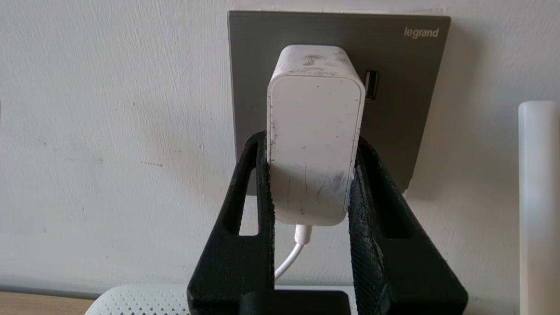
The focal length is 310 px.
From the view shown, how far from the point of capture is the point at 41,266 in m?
0.237

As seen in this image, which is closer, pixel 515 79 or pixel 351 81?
pixel 351 81

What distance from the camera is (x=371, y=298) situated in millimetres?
78

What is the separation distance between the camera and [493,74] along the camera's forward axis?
14.1 centimetres

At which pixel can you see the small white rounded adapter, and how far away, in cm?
[315, 132], 10.5 cm

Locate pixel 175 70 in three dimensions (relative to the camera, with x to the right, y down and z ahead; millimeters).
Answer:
(-53, -44, 157)

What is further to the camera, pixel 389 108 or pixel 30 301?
pixel 30 301

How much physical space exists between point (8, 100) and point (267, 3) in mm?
159

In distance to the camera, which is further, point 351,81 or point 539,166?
point 539,166

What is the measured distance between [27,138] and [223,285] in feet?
0.613

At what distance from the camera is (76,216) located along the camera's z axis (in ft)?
0.693

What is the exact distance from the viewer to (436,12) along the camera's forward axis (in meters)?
0.132

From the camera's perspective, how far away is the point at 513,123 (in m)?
0.150

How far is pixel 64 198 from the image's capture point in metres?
0.205

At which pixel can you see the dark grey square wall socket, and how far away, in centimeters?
[404,98], 14.2 centimeters

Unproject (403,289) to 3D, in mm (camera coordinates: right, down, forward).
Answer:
(27, 29, 68)

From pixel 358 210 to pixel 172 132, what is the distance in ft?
0.379

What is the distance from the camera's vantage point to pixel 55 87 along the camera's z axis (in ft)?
0.559
